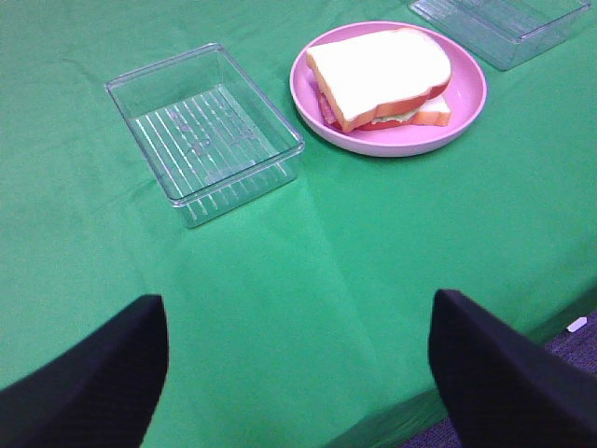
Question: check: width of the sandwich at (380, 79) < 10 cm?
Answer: nope

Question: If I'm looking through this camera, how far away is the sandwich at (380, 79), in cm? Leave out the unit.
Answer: 47.4

